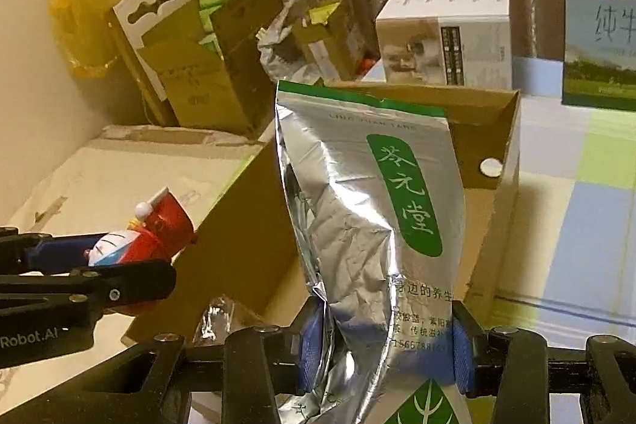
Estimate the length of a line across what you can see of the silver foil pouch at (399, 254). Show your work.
Real span ≈ 4.9 cm
Endpoints: (302, 264), (461, 248)
Span in the image = √((461 − 302)² + (264 − 248)²) = 160 px
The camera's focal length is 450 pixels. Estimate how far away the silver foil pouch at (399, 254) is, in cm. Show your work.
Distance from the camera = focal length × real span / span in the image = 450 × 4.9 / 160 = 13.8 cm
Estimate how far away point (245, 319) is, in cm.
34.0
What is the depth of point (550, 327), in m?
0.365
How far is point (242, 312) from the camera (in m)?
0.342
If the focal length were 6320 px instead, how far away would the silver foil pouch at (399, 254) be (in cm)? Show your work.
Distance from the camera = focal length × real span / span in the image = 6320 × 4.9 / 160 = 193.6 cm
